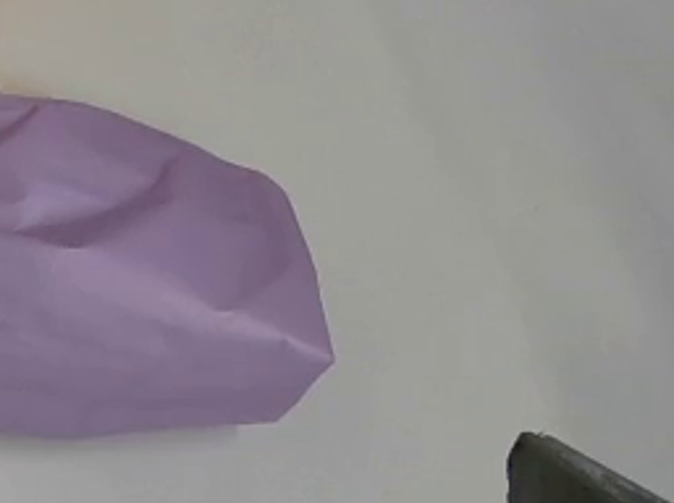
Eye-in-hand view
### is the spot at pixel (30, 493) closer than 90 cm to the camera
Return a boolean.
true

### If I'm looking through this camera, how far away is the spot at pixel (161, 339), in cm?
Estimated at 33.8 cm.

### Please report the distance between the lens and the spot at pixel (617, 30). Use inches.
It's roughly 26.5 in from the lens.

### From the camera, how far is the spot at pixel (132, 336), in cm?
33.5 cm.

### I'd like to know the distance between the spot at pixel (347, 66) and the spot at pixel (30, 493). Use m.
Close to 0.294 m.

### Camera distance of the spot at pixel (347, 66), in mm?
The depth is 557 mm.

